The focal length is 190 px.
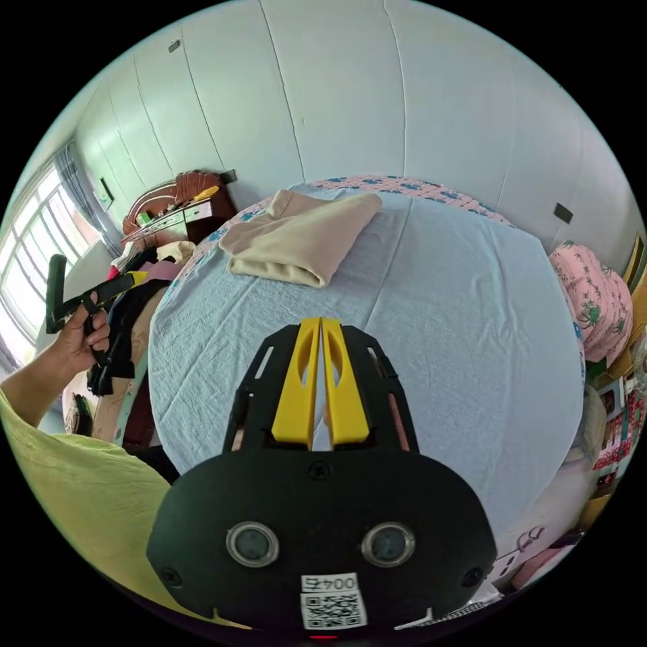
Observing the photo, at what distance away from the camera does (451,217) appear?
43.5 centimetres

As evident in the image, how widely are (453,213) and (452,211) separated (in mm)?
18

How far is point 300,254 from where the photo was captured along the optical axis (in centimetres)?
30.8

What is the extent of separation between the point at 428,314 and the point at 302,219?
32.5cm

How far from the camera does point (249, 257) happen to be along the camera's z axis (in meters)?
0.341

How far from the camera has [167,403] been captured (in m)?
0.256

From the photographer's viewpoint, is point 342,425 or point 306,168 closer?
point 342,425

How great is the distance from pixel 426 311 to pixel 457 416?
0.554 feet

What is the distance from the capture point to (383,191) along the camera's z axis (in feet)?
1.922

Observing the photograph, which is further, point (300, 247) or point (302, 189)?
point (302, 189)

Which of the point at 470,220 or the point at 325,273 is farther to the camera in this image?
the point at 470,220

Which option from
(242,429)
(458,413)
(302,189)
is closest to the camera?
(242,429)

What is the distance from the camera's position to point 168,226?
103.6cm

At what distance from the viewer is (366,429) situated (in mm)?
61

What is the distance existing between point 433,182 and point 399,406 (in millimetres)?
1074

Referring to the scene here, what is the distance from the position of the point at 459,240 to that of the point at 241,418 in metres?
0.552

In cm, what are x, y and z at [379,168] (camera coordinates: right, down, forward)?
(27.8, -78.3, 69.2)

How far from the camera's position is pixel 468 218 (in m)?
0.429

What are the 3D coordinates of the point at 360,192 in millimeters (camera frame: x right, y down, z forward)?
(137, -504, 577)

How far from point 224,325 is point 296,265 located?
0.576 feet

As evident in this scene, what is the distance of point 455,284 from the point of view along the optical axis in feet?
0.983

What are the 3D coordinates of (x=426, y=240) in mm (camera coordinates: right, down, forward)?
(246, -211, 377)

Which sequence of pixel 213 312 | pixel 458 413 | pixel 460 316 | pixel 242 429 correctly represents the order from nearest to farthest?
pixel 242 429 < pixel 458 413 < pixel 460 316 < pixel 213 312
